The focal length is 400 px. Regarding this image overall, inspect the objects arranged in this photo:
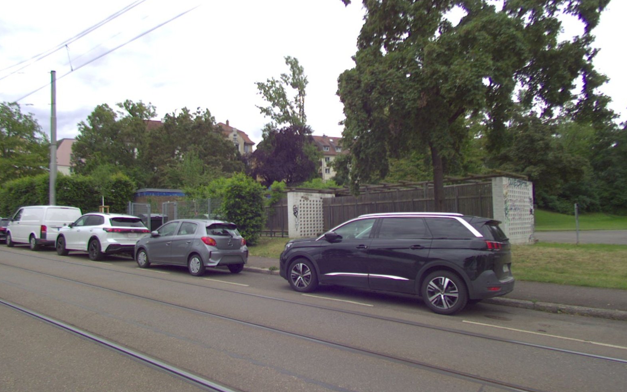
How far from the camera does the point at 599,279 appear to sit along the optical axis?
920 cm

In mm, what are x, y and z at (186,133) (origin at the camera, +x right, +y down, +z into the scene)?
(-14491, -6875, 44522)

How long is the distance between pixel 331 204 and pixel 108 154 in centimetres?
4762

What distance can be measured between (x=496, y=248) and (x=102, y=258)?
1204cm

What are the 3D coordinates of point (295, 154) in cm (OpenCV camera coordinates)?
(-317, -667, 6599)

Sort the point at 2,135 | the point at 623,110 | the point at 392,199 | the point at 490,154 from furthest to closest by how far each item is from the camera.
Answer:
the point at 2,135 > the point at 392,199 > the point at 490,154 > the point at 623,110

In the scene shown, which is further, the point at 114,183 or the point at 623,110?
the point at 114,183

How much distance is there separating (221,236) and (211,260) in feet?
2.22

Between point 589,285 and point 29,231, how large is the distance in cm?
1964

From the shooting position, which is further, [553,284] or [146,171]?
[146,171]

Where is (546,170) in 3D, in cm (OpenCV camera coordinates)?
(2057, -219, 3738)

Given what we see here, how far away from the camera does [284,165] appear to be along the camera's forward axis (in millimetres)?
59991

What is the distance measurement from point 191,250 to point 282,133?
54628mm

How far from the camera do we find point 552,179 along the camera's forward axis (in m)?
35.1

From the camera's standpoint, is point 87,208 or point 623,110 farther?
point 87,208

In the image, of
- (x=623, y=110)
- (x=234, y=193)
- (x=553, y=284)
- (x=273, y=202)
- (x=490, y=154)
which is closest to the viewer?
(x=553, y=284)

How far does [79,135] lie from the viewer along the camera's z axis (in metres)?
57.0

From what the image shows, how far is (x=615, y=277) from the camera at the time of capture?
373 inches

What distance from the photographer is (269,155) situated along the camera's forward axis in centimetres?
6144

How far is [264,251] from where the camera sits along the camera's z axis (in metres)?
15.2

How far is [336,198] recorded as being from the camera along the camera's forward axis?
68.3 feet

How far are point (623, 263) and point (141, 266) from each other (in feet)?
41.8

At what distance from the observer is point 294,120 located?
6914 cm
